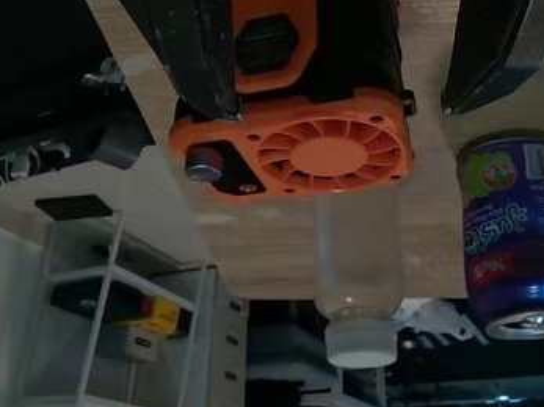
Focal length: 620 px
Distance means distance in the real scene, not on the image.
### I'd like to know the distance between point column 295, row 126 and point column 281, row 24.
3cm

### What's the camera depth reading for point column 384, row 351?
27cm

### Which is nearer in depth, point column 281, row 24 or point column 380, row 348?
Point column 281, row 24

